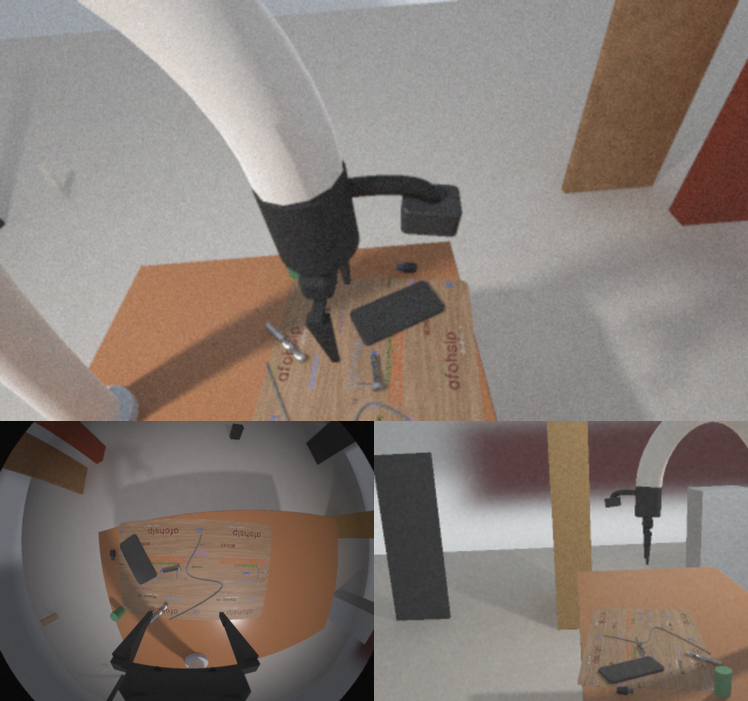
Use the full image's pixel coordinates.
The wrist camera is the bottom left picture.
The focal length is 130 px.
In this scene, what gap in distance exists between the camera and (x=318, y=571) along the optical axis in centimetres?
32.5

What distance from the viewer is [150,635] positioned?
1.302 ft

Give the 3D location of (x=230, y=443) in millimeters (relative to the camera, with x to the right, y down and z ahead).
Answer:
(454, -1217, 869)

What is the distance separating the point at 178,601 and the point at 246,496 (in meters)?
1.04

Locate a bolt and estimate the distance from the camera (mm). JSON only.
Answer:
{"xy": [173, 569], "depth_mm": 353}

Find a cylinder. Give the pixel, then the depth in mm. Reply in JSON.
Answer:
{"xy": [117, 614], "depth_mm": 348}

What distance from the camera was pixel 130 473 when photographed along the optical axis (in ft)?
3.21

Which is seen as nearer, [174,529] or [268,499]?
[174,529]

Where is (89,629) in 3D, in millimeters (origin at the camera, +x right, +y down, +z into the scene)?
(-1355, 951, 1238)

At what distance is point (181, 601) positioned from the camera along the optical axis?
372 mm

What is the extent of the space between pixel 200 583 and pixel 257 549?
19.9 centimetres

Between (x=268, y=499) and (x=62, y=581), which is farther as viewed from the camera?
(x=62, y=581)

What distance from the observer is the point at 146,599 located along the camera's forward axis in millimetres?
380

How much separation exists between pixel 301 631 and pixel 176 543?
670 millimetres

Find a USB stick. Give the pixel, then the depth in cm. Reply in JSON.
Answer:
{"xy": [112, 555], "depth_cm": 36.2}

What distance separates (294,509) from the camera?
2.962 feet

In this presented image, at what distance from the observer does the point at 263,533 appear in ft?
1.09

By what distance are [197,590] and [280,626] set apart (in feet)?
1.23

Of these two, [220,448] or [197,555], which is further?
[220,448]

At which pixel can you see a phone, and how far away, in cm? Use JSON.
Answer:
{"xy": [138, 560], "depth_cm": 35.9}

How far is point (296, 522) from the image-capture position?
316 millimetres
